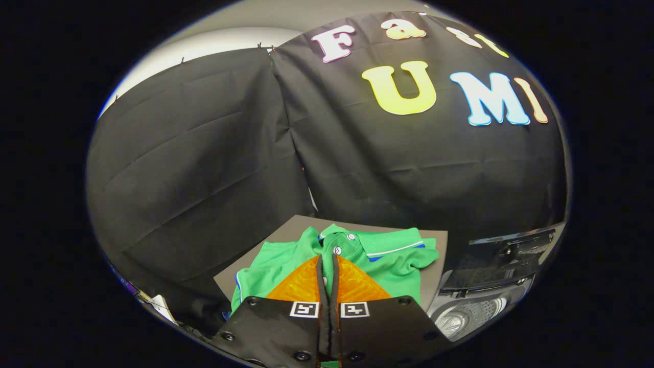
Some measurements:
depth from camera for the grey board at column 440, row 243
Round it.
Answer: About 23 cm
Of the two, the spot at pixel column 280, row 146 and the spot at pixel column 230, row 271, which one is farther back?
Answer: The spot at pixel column 280, row 146
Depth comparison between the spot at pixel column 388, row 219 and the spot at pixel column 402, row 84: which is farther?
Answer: The spot at pixel column 388, row 219
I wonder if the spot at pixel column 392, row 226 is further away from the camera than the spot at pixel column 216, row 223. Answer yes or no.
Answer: Yes
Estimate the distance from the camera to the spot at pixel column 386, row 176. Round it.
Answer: About 81 cm
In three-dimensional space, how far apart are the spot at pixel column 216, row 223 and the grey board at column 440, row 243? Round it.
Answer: About 81 cm
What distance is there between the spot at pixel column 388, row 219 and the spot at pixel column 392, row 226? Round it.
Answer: About 6 cm
